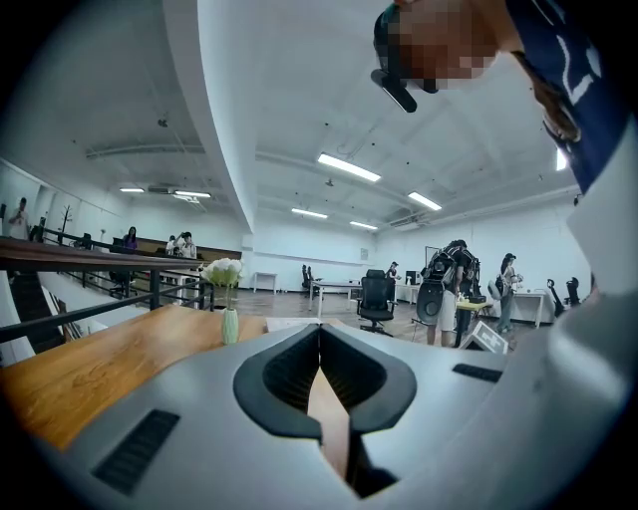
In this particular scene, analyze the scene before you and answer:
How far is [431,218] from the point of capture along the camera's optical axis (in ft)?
14.201

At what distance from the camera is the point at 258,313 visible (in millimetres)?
3210

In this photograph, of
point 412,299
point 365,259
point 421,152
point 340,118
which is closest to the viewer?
point 340,118

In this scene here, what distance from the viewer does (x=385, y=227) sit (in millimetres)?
6125

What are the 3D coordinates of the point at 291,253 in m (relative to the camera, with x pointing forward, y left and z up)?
(6.035, 1.082, 0.000)

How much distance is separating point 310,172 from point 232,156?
2.301 m

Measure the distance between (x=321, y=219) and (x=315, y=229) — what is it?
0.509 m

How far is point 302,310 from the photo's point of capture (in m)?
3.813

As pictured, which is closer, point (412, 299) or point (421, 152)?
point (421, 152)

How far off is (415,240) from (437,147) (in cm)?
367.3

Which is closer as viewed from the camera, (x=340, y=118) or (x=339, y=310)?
(x=340, y=118)

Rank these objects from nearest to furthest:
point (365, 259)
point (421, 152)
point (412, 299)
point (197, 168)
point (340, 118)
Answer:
point (340, 118), point (421, 152), point (197, 168), point (412, 299), point (365, 259)

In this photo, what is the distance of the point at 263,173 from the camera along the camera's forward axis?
3874 millimetres

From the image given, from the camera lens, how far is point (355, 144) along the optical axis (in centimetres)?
280.0

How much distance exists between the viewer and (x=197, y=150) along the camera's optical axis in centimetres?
251.5

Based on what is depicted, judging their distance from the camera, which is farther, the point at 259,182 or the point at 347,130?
the point at 259,182

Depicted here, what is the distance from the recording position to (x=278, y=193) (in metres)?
4.930

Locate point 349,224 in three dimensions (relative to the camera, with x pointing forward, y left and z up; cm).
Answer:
(655.1, -138.9, 129.2)

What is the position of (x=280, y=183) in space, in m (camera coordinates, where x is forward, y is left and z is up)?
(4.364, 1.170, 2.179)

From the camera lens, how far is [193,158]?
2.860m

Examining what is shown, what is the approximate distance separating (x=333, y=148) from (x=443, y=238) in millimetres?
4593

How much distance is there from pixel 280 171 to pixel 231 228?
3.127 m

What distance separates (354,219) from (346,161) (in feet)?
12.939
